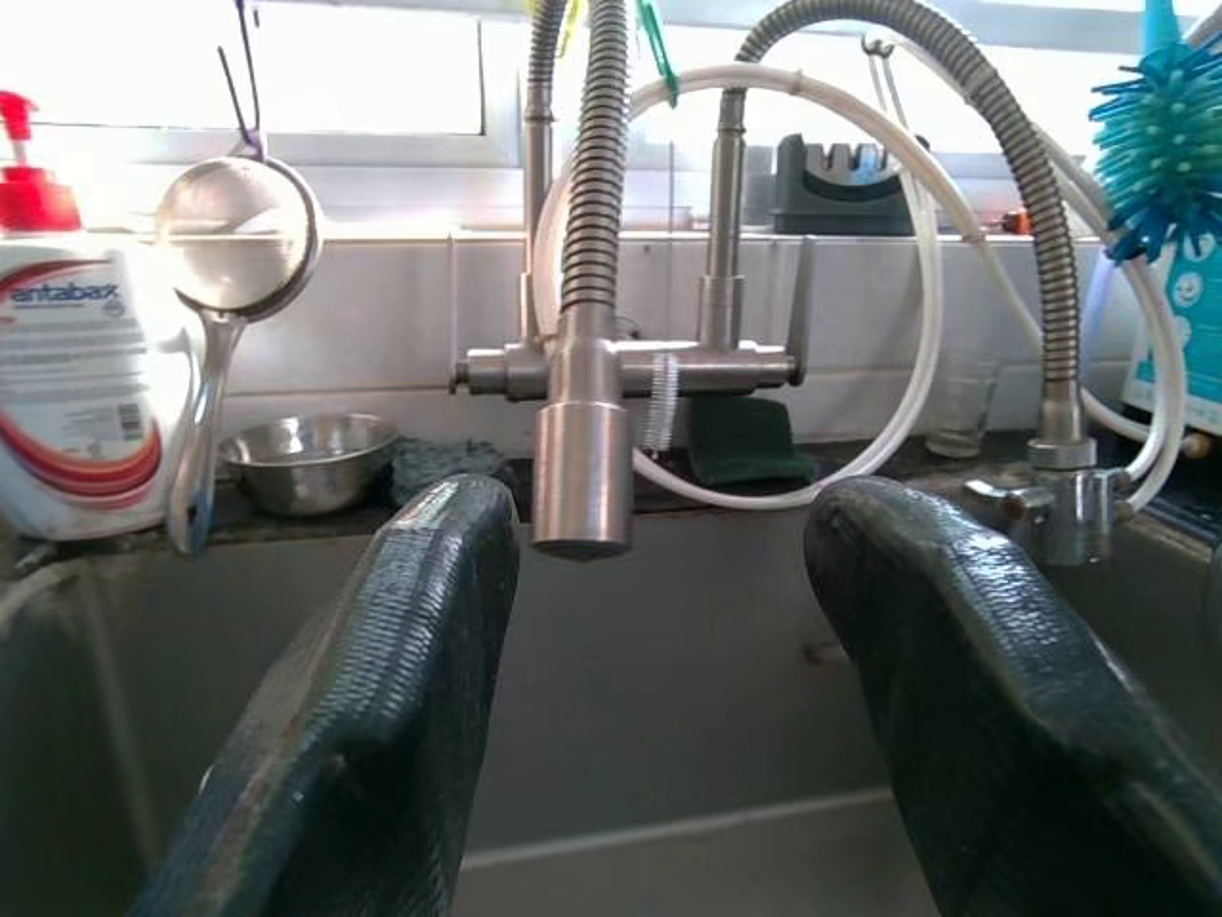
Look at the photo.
the small steel bowl span across	7.4 cm
depth at the blue brush	31.0 cm
camera depth of the thin metal utensil at (239, 237)	36.8 cm
